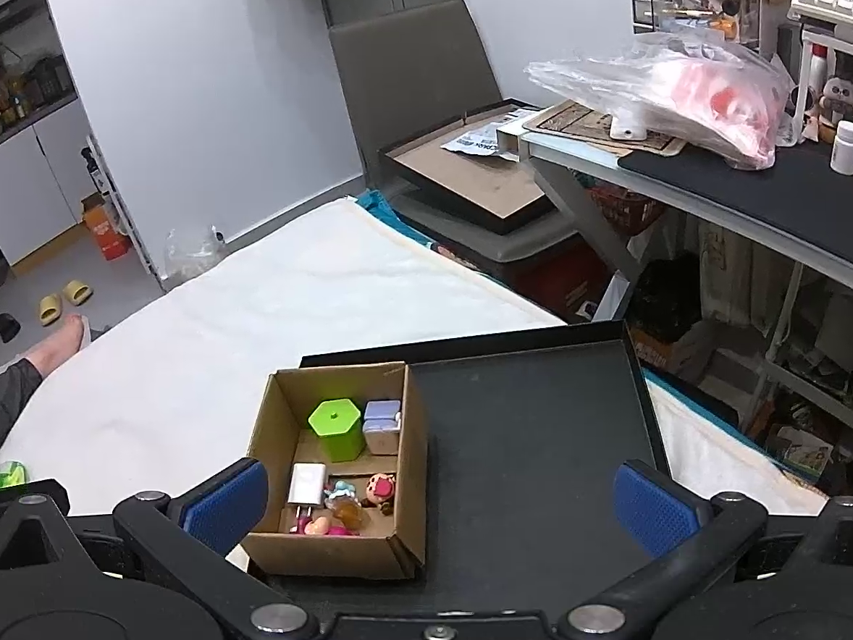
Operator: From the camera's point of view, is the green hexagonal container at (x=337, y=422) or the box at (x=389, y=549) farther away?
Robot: green hexagonal container
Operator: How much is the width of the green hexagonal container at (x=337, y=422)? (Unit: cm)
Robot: 5
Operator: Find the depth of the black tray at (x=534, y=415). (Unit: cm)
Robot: 57
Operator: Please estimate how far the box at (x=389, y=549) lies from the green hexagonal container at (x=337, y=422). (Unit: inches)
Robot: 7
